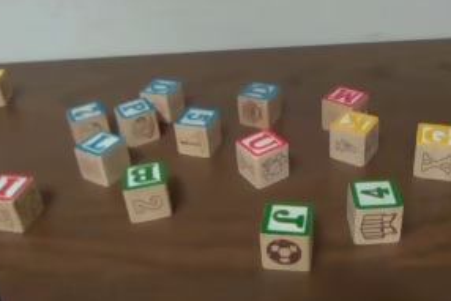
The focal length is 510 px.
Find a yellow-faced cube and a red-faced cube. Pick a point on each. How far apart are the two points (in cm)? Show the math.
Yellow-faced cube: pixel (436, 155), depth ≈ 37.7 cm
Red-faced cube: pixel (11, 205), depth ≈ 35.7 cm
Offset in the image plane ≈ 30.6 cm
Depth offset = 37.7 − 35.7 = 2.0 cm
Total distance = √(offset in the image plane² + depth offset²) = √(30.6² + 2.0²) = 30.7 cm
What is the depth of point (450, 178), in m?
0.38
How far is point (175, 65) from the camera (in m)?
0.60
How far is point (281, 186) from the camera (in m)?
0.40
